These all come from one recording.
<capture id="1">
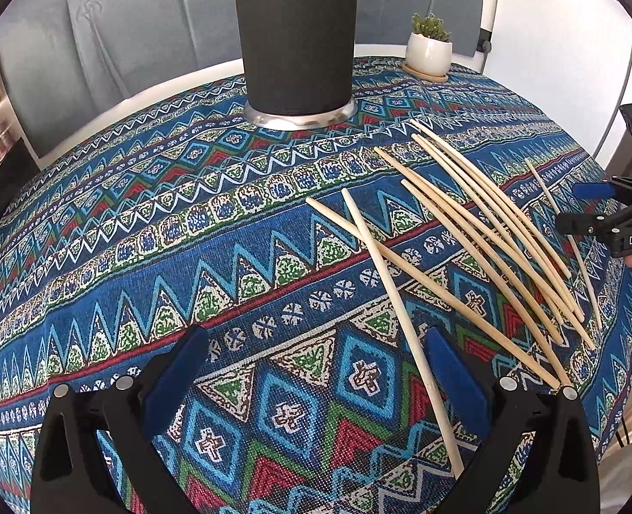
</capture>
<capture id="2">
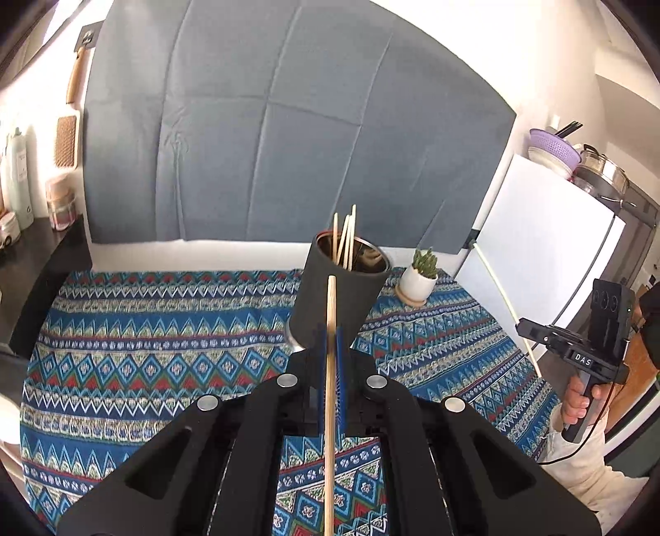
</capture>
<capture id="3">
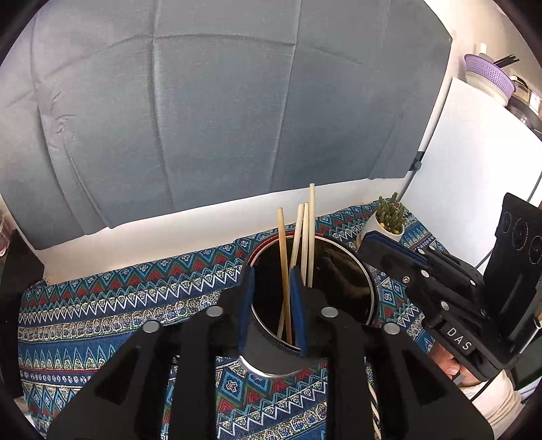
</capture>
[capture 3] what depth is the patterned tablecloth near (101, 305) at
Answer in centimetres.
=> ~22.1cm
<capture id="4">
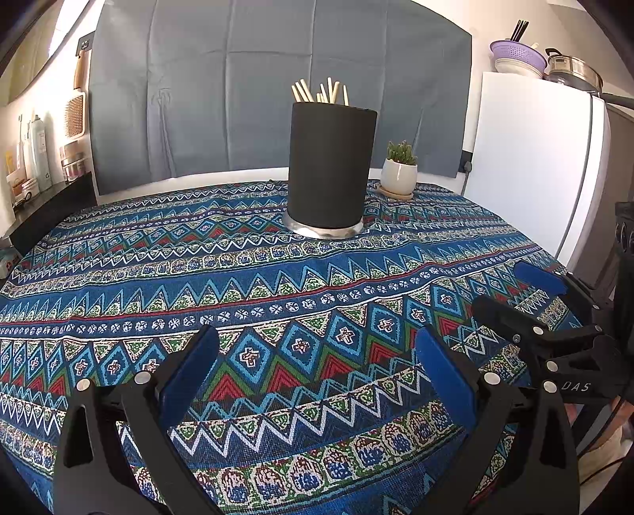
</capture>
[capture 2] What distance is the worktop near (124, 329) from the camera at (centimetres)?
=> ~27.7cm
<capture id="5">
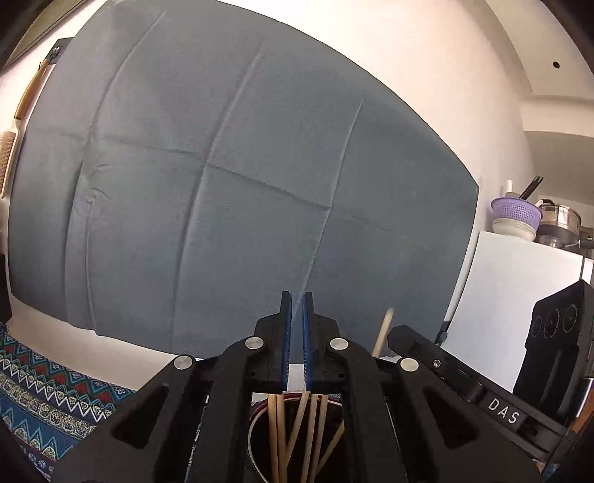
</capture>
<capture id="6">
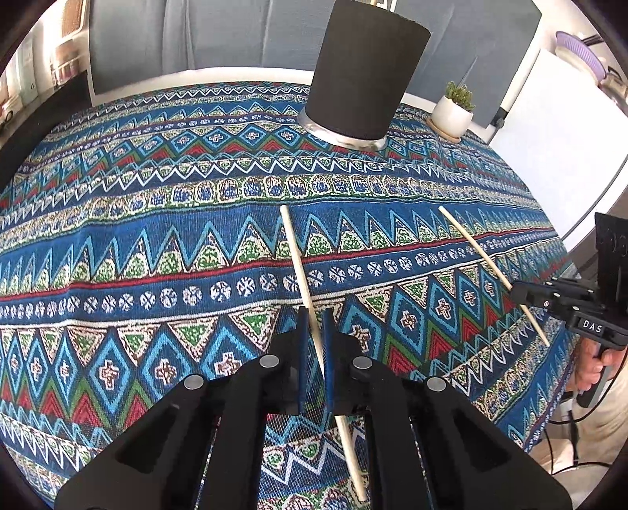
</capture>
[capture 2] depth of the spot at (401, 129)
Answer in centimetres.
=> ~52.1cm
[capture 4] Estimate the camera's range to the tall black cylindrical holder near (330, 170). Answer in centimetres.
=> ~26.9cm
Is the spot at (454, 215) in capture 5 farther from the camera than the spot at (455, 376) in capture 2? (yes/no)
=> yes
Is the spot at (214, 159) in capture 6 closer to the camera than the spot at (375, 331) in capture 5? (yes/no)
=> yes
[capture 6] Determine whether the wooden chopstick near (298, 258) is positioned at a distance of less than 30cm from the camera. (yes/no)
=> yes
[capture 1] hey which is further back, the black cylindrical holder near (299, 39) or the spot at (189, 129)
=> the spot at (189, 129)
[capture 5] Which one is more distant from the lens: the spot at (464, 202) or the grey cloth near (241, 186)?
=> the spot at (464, 202)
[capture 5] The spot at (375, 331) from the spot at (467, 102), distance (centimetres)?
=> ~82.3cm
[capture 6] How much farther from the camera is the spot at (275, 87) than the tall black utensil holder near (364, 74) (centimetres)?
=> ~13.8cm
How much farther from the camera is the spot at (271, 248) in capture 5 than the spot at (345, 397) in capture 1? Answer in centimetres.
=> 24.2cm
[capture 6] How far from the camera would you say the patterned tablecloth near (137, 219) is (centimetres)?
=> ~14.1cm
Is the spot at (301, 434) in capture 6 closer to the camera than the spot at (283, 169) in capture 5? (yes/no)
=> yes
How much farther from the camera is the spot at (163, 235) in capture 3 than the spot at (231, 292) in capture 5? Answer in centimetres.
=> 6.1cm
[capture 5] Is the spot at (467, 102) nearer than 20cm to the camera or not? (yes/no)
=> no
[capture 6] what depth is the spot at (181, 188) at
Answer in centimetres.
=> ~16.5cm
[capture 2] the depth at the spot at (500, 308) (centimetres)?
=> ~80.2cm
